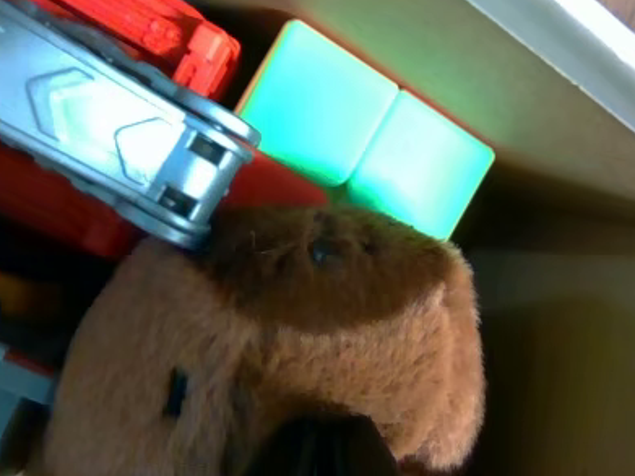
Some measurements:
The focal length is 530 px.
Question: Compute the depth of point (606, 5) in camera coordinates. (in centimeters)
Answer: 15.9

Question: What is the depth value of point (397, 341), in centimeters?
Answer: 7.8

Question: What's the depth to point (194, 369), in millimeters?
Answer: 75

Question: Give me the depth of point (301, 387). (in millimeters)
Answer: 74

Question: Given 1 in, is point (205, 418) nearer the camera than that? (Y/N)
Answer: N.

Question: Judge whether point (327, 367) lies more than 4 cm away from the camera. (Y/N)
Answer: Y.

